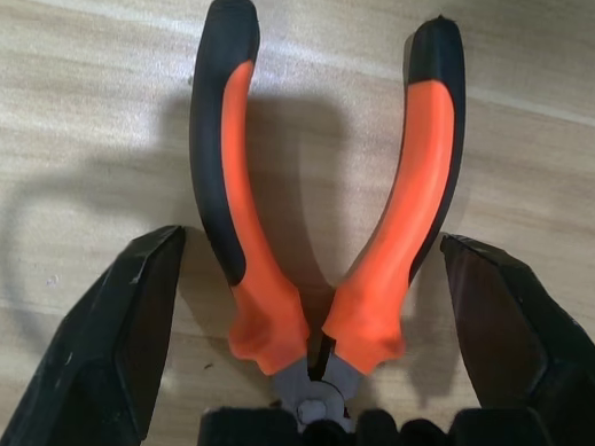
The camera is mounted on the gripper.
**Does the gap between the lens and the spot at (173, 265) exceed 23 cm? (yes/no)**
no

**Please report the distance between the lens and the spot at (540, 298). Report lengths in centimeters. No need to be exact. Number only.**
9

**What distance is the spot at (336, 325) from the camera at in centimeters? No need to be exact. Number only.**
12

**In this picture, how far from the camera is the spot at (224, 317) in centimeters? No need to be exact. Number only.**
13

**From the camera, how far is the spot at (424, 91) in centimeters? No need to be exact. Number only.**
12

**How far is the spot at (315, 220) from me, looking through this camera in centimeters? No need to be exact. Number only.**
13

